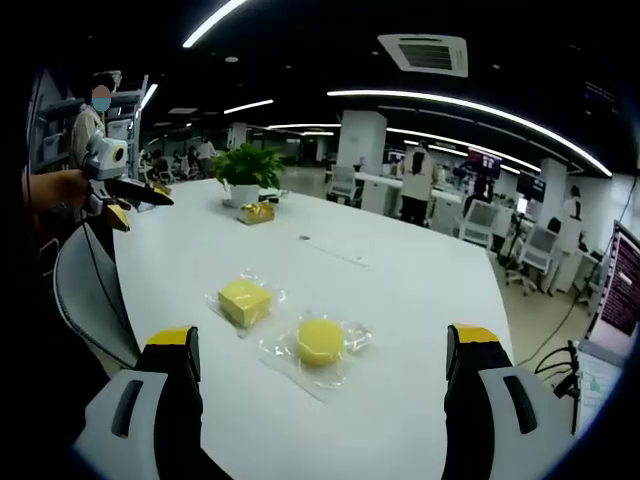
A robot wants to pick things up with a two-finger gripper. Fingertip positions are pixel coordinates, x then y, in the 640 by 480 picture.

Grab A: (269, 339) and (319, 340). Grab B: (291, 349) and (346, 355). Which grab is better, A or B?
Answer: B

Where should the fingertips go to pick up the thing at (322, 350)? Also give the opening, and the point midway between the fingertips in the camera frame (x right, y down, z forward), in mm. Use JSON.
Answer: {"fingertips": [[291, 342], [346, 350]], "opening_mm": 90, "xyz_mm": [-5, 178, 307]}

